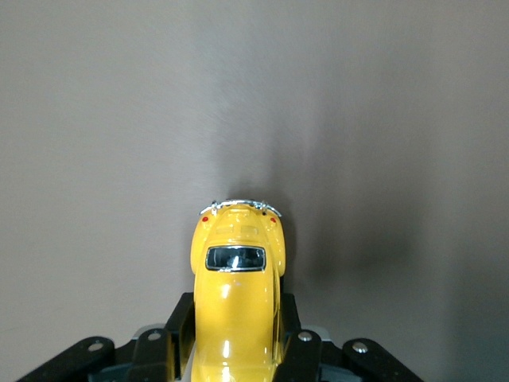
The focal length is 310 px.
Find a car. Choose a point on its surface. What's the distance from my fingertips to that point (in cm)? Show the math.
Where the fingertips would meet: at (237, 311), depth ≈ 16.4 cm
Car: at (237, 246), depth ≈ 13.5 cm
Ahead = object depth − fingertip depth = 13.5 − 16.4 = -2.9 cm
Right of the fingertips ≈ 0.2 cm
Down from the fingertips ≈ -4.0 cm
Distance = √(ahead² + right² + down²) = √((-2.9)² + 0.2² + (-4.0)²) = 4.9 cm
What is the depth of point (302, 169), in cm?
19.0
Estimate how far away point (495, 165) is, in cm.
18.3
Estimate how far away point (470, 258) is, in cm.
18.9
